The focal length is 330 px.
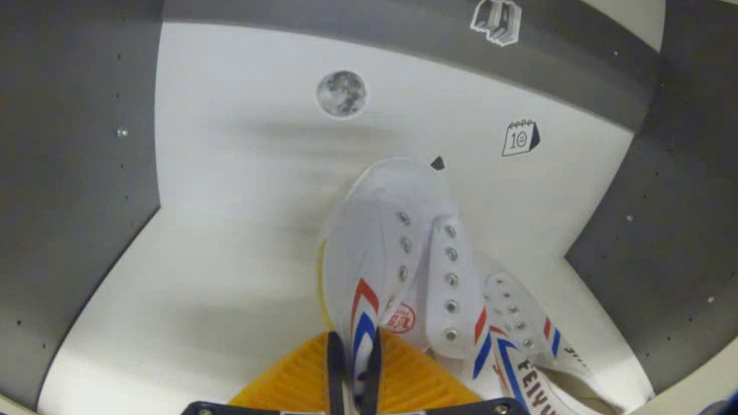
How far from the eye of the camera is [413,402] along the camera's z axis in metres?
0.084

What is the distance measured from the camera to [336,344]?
0.396ft

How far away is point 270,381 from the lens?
0.093 metres

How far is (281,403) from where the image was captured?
0.266ft
